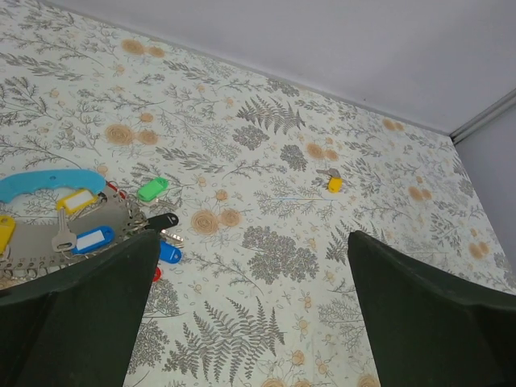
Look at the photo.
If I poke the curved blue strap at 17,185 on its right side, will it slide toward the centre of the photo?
no
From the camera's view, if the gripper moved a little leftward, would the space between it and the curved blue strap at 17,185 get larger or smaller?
smaller
